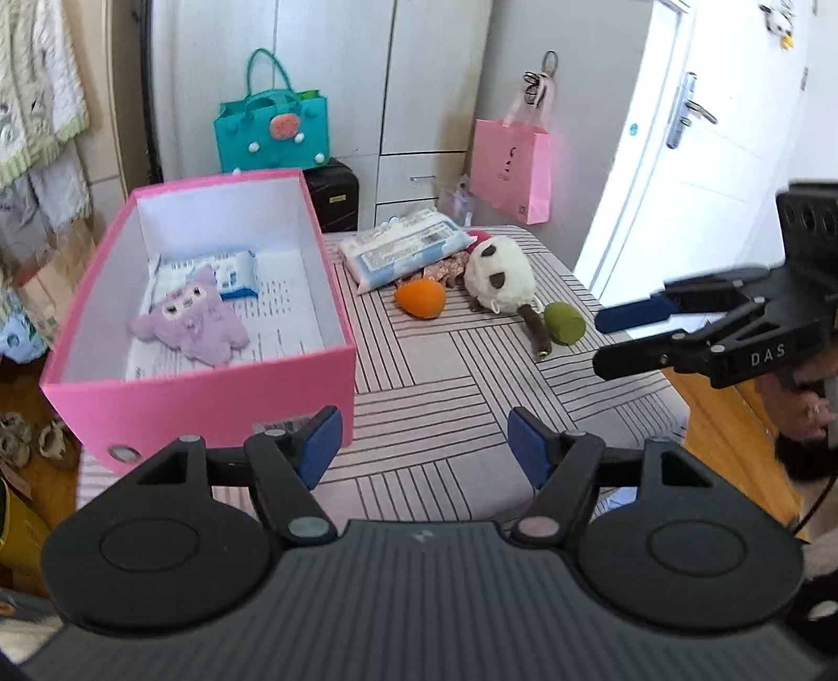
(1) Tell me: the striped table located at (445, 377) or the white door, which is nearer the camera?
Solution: the striped table
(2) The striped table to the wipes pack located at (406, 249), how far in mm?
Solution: ~160 millimetres
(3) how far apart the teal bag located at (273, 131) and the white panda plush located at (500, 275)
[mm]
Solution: ~755 millimetres
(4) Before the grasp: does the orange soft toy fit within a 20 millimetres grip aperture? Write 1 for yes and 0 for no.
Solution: 0
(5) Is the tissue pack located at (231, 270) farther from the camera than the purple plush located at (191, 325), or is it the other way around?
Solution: the tissue pack
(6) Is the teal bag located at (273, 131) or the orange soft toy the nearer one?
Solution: the orange soft toy
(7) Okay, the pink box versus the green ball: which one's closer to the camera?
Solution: the pink box
